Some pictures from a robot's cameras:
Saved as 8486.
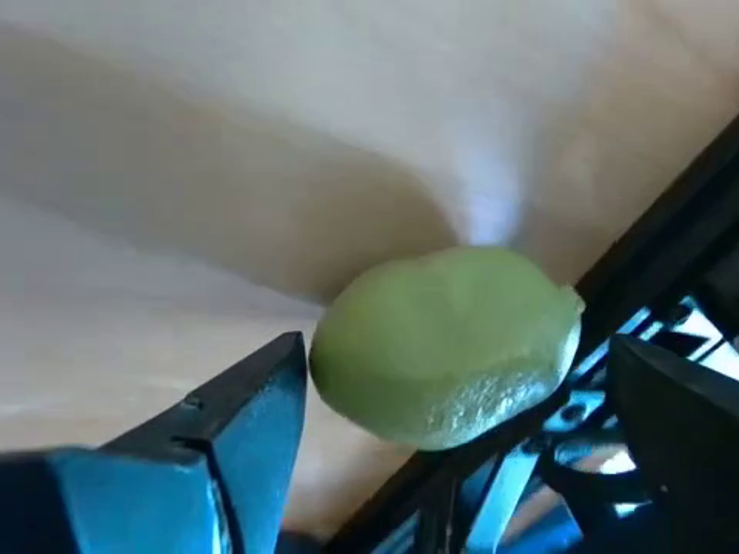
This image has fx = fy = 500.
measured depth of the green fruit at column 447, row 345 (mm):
106
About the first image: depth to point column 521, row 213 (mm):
150
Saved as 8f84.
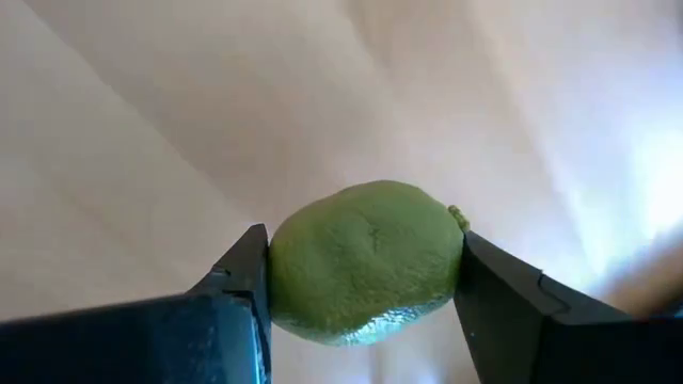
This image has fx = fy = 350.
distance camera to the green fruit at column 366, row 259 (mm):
85
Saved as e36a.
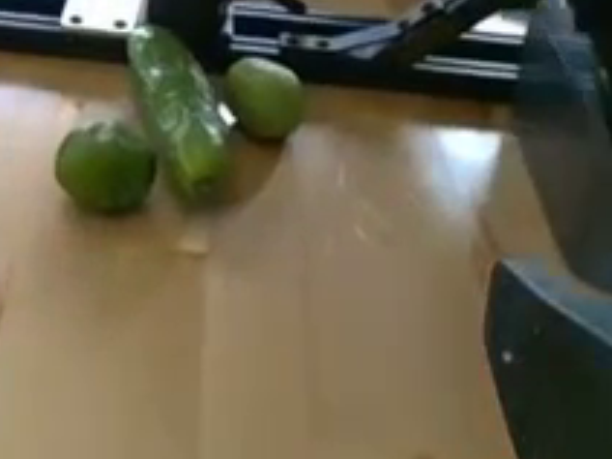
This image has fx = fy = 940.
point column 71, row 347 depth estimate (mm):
417
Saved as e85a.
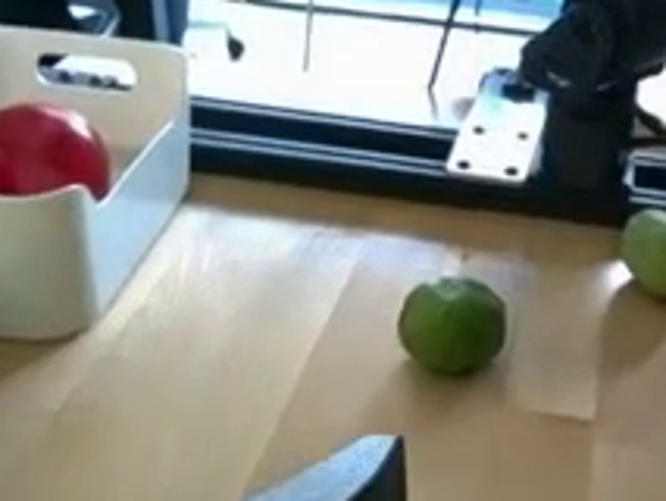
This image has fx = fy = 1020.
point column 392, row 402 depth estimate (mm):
481
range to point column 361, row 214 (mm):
630
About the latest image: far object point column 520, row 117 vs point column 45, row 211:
point column 520, row 117
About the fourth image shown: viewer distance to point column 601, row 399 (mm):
475
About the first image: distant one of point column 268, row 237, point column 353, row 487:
point column 353, row 487
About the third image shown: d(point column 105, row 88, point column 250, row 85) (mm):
100
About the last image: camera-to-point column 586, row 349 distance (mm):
510
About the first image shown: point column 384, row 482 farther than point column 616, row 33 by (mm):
126
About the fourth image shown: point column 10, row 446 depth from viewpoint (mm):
464
